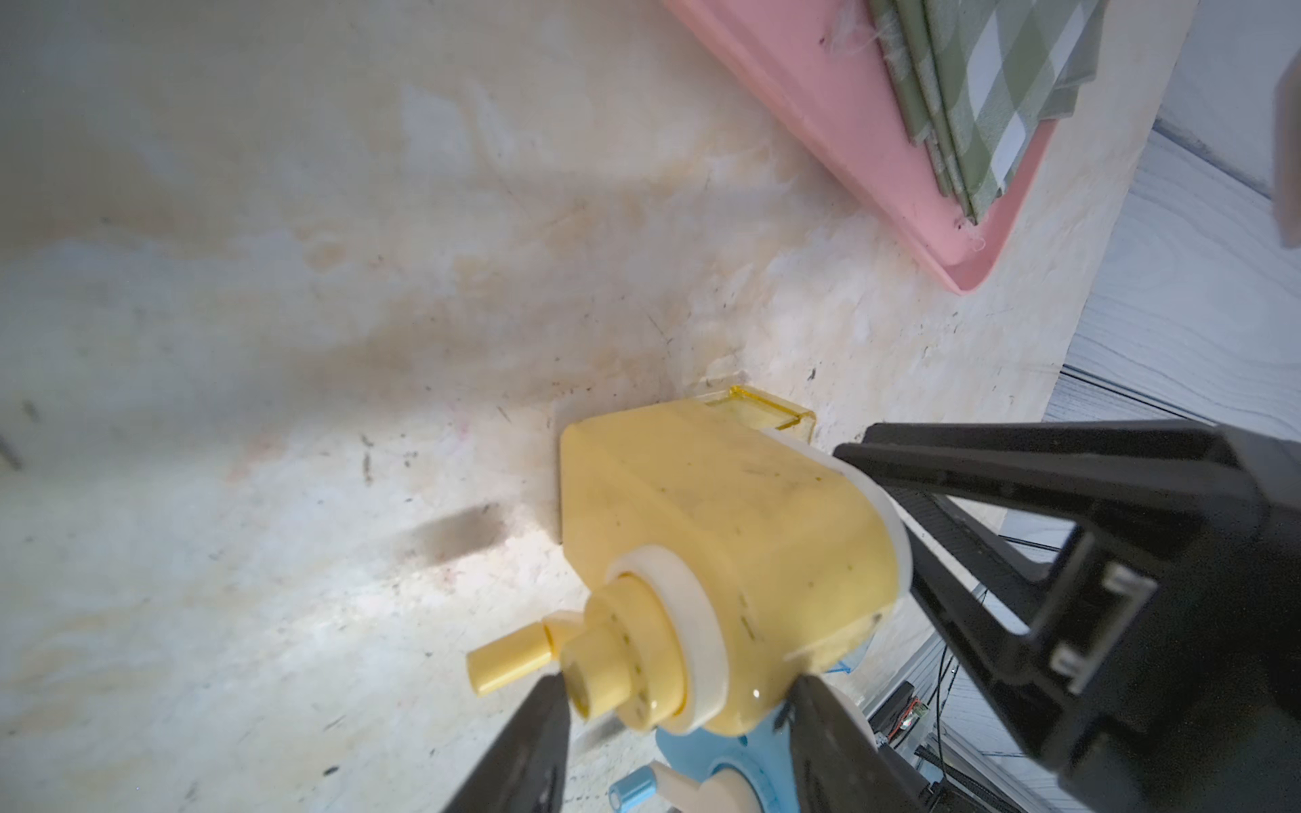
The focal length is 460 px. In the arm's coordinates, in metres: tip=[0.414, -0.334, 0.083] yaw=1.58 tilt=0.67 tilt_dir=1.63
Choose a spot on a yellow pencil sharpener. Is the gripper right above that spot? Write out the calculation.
Yellow pencil sharpener: pixel (726, 556)
Going straight down, the gripper lands at: (658, 676)
Error right in the picture ≈ 0.013 m
Error up in the picture ≈ 0.026 m
Picture right, in the arm's axes = (cos(yaw), sin(yaw)) = (cos(1.58), sin(1.58)) = (-0.009, 1.000)
Picture up, in the arm's axes = (-sin(yaw), cos(yaw)) = (-1.000, -0.009)
Move = error right × picture right + error up × picture up = 0.013 × (-0.009, 1.000) + 0.026 × (-1.000, -0.009) = (-0.026, 0.013) m
Goal = tip + move = (0.414, -0.334) + (-0.026, 0.013) = (0.388, -0.321) m
Distance to move = √((-0.026)² + 0.013²) = 0.029 m
Lined up (within 0.02 m)? 0.029 ≥ 0.02, so no
